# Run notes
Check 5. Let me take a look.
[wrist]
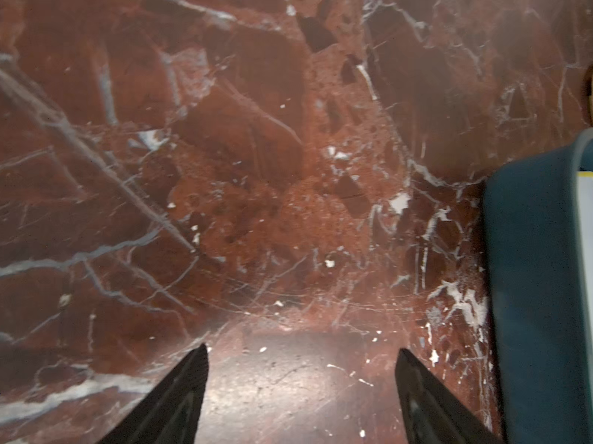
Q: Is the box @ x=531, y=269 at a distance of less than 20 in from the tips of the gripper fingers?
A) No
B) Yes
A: B
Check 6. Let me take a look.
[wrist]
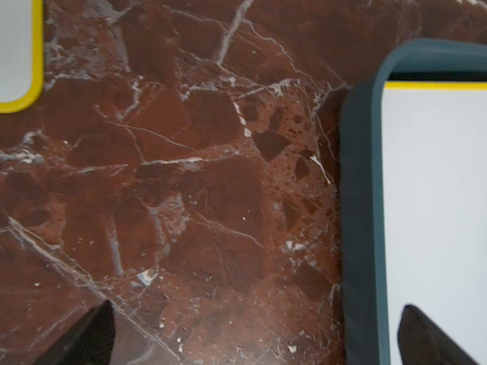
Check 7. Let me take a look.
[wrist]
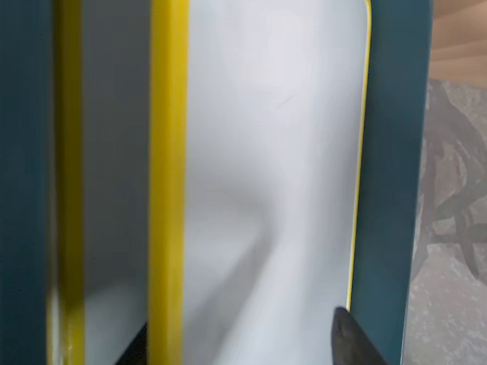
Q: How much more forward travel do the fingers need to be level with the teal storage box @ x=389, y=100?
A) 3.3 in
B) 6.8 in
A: B
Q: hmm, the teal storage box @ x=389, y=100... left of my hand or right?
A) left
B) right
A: B
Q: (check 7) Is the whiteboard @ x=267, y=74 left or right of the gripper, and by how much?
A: right by 0.2 in
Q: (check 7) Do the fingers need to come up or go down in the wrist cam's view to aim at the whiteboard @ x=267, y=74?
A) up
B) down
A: A
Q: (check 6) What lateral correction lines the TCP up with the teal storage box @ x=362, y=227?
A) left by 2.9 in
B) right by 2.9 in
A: B
